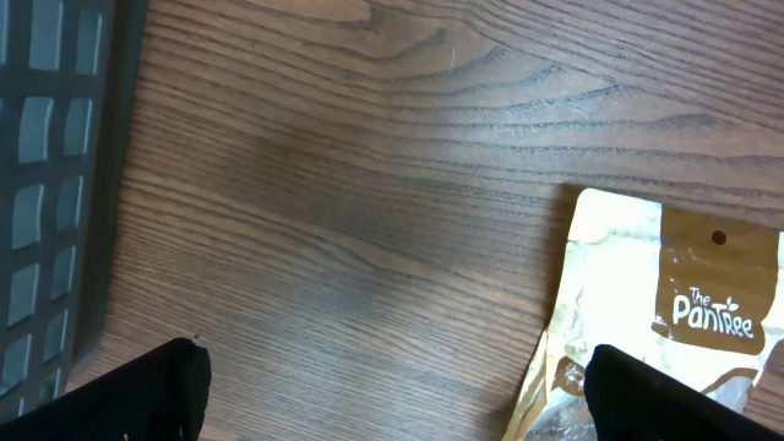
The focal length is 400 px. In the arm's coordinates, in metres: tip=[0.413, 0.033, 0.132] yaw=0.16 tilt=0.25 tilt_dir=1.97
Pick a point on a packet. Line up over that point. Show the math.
Packet: pixel (670, 295)
Going straight down, the gripper lands at: (406, 229)
Error right in the picture ≈ 0.134 m
Error up in the picture ≈ -0.024 m
Picture right, in the arm's axes = (cos(yaw), sin(yaw)) = (cos(0.16), sin(0.16)) = (0.987, 0.159)
Picture up, in the arm's axes = (-sin(yaw), cos(yaw)) = (-0.159, 0.987)
Move = error right * picture right + error up * picture up = 0.134 * (0.987, 0.159) + (-0.024) * (-0.159, 0.987) = (0.136, -0.002) m
Goal = tip + move = (0.413, 0.033) + (0.136, -0.002) = (0.549, 0.031) m
Length of the move = sqrt(0.136^2 + (-0.002)^2) = 0.136 m
Already lined up (within 0.02 m)? 0.136 >= 0.02, so no
